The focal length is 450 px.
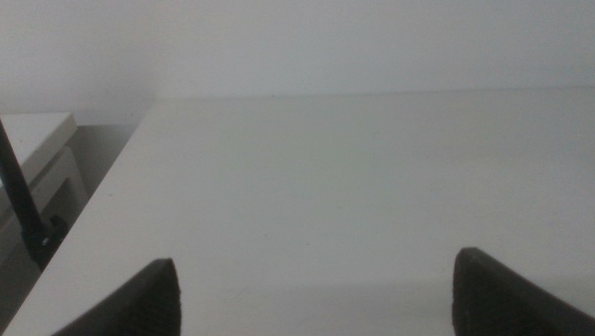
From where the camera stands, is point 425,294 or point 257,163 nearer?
point 425,294

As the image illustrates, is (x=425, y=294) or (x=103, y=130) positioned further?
(x=103, y=130)

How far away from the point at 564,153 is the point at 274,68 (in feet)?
1.165

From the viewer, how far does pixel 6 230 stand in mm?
430

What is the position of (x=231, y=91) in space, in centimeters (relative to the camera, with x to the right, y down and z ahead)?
(-9.0, -10.4, 61.7)

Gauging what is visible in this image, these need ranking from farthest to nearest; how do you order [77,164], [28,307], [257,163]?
[77,164] → [257,163] → [28,307]

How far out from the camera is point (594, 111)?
1.810 ft

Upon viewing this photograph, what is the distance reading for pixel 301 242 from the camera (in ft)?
1.154

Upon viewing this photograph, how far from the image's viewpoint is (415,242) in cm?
34.7

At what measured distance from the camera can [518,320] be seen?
0.280 feet

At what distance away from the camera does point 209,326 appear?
285 millimetres

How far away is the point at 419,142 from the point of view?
0.493m

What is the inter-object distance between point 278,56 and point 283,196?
0.833 ft

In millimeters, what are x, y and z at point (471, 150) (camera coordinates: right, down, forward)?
(183, -19, 474)

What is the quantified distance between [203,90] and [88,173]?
22.2cm

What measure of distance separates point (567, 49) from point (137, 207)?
567mm

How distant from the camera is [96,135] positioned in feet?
2.115

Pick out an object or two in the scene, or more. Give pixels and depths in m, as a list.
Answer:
- dark rod (15, 186): 0.410 m
